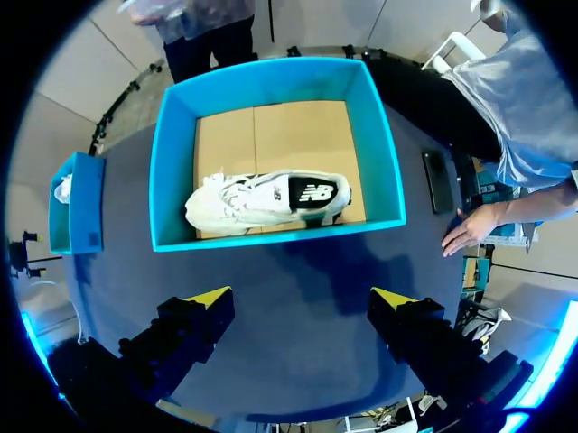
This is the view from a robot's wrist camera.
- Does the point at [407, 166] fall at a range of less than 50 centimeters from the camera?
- Yes
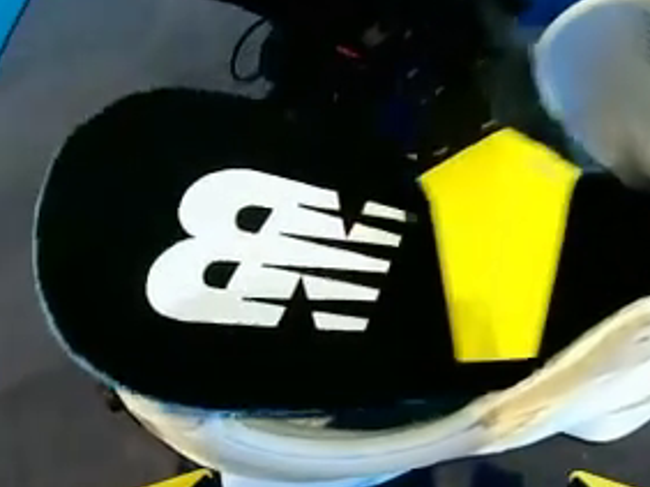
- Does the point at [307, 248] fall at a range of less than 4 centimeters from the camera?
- No
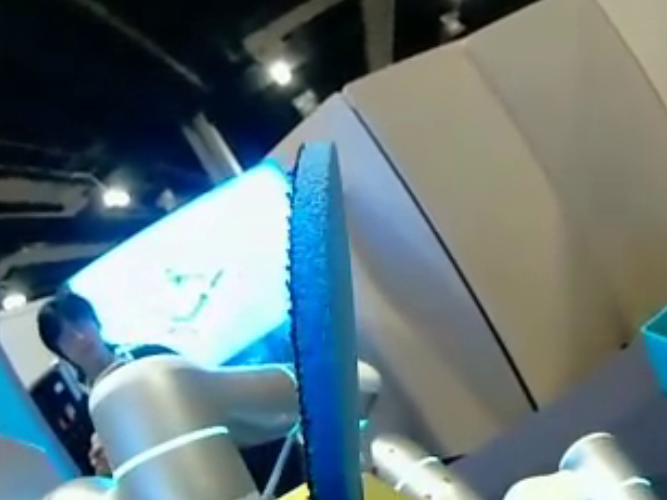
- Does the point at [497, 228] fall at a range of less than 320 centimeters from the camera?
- Yes
